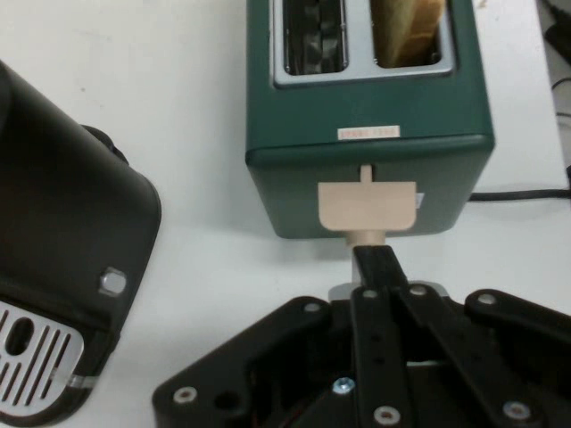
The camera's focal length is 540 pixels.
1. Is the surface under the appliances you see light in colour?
Yes, the surface under them is whitish.
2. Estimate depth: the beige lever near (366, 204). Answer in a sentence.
That's 26 cm.
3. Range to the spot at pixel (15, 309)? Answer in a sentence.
I'd estimate 39 cm.
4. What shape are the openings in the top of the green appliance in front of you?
They are long, narrow rectangles with rounded corners.
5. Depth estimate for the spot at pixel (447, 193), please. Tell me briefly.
Somewhere near 32 cm.
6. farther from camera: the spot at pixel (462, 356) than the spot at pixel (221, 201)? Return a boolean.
False
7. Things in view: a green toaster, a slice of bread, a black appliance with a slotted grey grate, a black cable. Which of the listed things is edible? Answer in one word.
Bread
